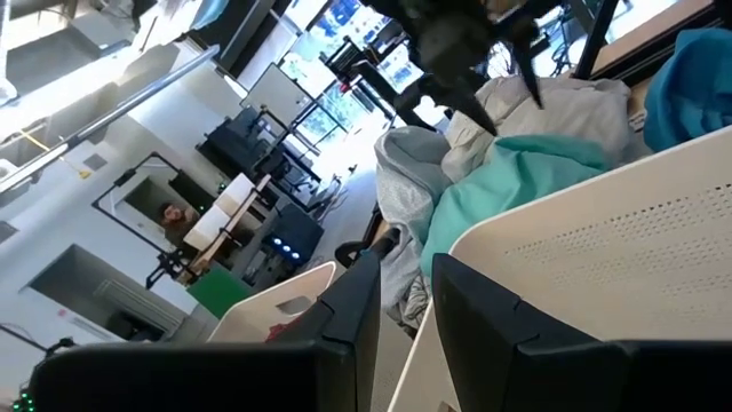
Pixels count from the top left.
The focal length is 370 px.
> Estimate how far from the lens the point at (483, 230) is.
23.9 cm.
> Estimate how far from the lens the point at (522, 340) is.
6.0 cm.
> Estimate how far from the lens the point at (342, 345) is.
5.9 cm.
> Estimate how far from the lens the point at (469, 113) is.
38.8 cm.
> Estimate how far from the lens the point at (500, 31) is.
32.5 cm.
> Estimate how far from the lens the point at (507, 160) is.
40.7 cm.
